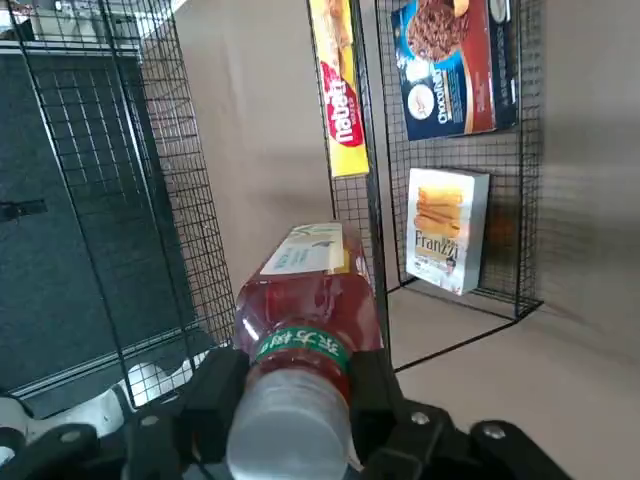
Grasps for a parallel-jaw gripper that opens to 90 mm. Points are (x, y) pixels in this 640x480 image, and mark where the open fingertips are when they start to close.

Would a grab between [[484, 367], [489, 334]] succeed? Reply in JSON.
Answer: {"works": false, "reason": "misses"}

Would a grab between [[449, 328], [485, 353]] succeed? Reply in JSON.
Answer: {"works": true}

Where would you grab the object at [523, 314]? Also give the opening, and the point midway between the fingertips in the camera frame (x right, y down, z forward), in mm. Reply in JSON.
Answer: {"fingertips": [[467, 357], [474, 326]], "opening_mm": 42, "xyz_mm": [160, 106, 418]}

